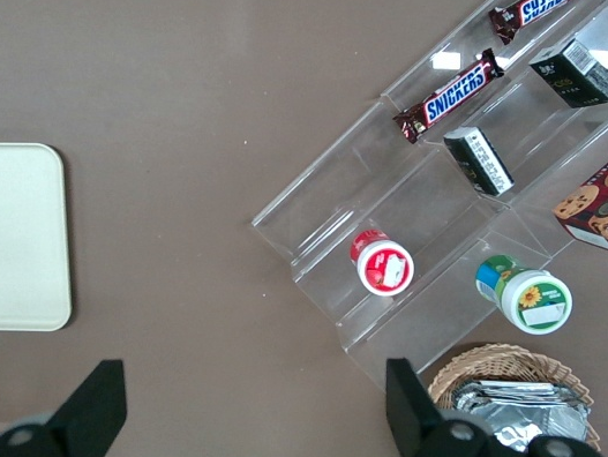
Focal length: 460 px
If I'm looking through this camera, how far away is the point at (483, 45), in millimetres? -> 553 millimetres.
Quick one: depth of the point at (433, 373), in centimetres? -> 66.3 centimetres.
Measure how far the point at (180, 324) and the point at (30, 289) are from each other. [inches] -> 8.1 inches.
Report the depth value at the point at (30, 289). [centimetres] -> 61.0 centimetres.
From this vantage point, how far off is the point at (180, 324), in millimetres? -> 624 millimetres.
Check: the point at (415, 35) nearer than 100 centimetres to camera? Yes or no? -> Yes.
